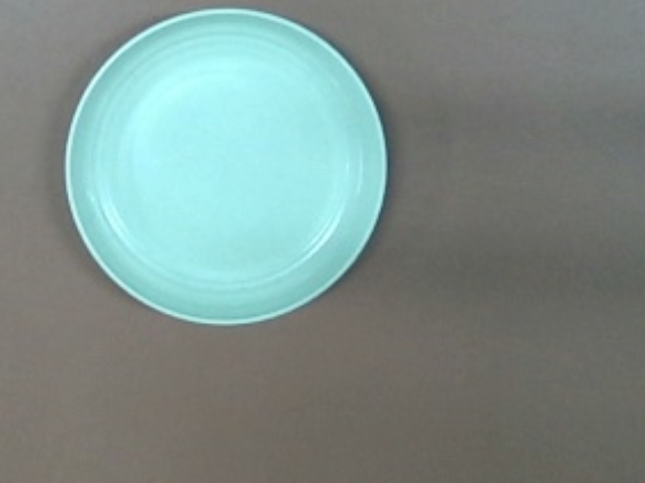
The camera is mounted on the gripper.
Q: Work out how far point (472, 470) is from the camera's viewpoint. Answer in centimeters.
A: 64.4 cm
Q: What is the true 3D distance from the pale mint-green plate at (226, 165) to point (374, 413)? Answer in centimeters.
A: 20.1 cm
